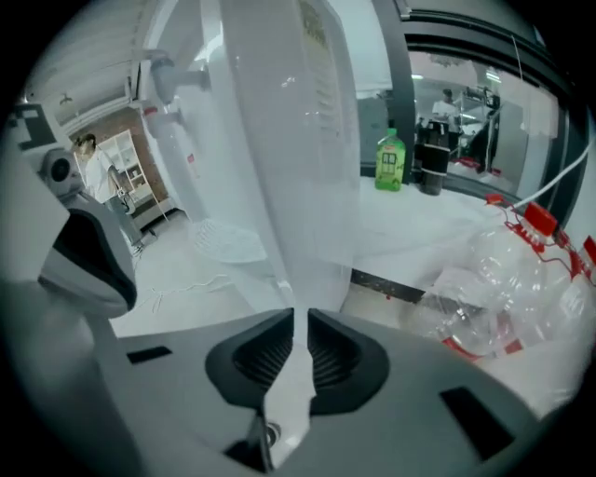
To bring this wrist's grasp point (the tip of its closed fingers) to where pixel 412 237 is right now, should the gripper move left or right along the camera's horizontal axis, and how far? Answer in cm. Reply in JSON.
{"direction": "right", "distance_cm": 37.4}

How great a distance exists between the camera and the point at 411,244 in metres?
0.402

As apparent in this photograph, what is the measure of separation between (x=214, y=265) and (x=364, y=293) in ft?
2.990

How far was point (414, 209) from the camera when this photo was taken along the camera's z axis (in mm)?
416

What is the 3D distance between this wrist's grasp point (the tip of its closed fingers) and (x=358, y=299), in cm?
58.9

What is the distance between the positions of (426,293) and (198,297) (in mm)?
1069

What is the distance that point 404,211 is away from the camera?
43.0cm

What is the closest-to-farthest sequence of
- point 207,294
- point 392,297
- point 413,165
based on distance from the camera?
1. point 413,165
2. point 392,297
3. point 207,294

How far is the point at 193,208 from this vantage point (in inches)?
10.06

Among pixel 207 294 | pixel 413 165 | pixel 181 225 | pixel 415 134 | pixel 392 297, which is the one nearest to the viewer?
pixel 415 134

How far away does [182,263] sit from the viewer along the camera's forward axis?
928 millimetres

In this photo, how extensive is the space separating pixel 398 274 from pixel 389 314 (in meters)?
0.177

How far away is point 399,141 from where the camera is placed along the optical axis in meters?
0.377

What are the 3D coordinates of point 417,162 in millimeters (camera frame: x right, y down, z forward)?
(465, -310, 421)

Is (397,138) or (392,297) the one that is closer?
(397,138)

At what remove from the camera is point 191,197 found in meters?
0.243

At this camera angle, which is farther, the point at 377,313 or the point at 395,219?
the point at 377,313

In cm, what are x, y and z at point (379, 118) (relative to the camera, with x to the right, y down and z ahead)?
(34.5, -53.2, 45.3)

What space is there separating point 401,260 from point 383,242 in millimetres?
102

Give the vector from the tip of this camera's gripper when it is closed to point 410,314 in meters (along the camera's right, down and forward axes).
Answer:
(0.458, 0.252, 0.347)

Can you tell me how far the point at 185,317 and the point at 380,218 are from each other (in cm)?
100.5

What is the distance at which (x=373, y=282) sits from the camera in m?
0.582

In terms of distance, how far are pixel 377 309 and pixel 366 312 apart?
0.052 metres

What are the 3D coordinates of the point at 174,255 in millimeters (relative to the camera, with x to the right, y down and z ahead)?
(-1159, 141, 1038)

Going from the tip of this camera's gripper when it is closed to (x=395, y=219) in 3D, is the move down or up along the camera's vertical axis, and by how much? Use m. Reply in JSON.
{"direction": "up", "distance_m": 0.126}

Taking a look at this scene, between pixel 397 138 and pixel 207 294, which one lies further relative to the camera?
pixel 207 294

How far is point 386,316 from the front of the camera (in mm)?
494
